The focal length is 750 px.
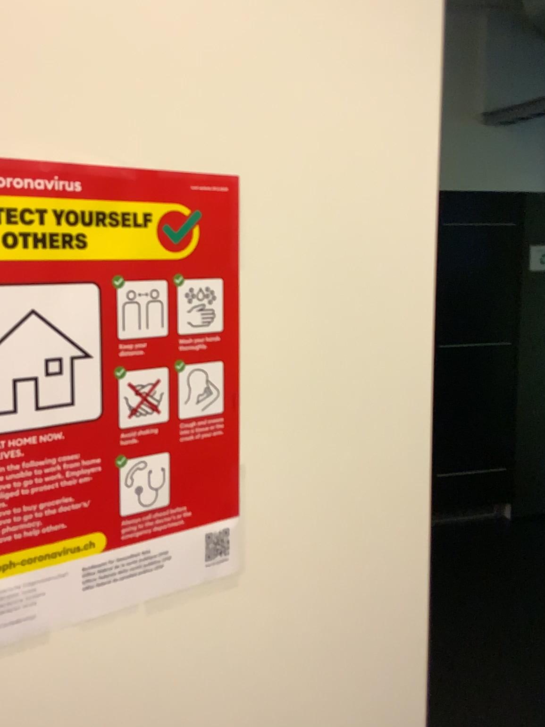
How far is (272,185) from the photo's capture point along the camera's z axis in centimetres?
78

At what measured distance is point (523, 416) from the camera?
4403 mm

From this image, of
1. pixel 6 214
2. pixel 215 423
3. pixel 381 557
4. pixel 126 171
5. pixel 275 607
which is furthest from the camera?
pixel 381 557

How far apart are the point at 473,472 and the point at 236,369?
3.77 meters

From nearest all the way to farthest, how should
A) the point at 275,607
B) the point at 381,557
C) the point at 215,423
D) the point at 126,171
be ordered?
the point at 126,171, the point at 215,423, the point at 275,607, the point at 381,557

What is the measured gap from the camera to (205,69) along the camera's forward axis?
71 cm

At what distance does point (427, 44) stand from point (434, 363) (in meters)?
3.46

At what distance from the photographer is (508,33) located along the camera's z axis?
4620 millimetres

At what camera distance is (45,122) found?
0.62 m

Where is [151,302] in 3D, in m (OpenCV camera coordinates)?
(-0.11, -0.06, 0.70)

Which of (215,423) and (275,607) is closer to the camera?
(215,423)

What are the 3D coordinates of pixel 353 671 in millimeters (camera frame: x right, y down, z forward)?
(100, 378, 945)

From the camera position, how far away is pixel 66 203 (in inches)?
25.4

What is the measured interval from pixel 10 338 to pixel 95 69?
0.25 meters

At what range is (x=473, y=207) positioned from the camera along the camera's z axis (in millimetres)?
4086

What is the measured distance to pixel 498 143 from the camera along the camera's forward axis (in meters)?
4.70

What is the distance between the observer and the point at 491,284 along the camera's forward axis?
4.16 metres

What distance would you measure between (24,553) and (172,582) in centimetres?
16

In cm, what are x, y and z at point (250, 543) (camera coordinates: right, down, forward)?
(-2, 19, 82)

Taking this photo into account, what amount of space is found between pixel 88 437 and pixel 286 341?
9.4 inches

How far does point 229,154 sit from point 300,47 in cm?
15

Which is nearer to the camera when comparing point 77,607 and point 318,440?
point 77,607

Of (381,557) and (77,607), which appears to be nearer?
(77,607)
